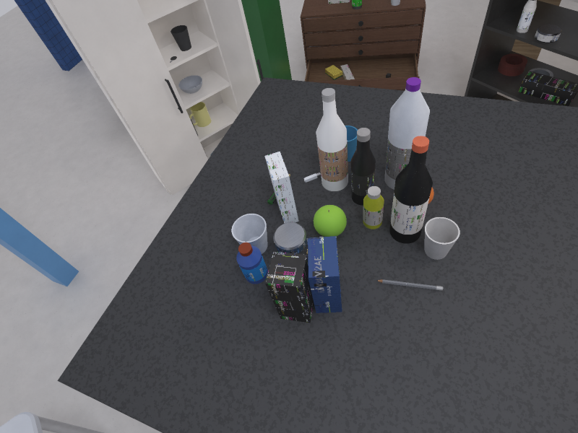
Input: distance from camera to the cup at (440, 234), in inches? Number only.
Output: 34.8
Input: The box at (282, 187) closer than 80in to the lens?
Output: yes
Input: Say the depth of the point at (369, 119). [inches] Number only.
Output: 47.8
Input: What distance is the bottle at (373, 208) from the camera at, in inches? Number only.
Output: 35.1
